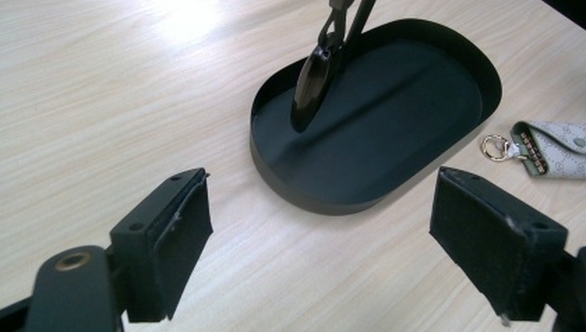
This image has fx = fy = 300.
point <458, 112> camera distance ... 33.8 cm
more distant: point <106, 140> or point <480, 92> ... Point <480, 92>
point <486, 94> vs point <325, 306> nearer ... Point <325, 306>
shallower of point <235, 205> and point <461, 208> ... Point <461, 208>
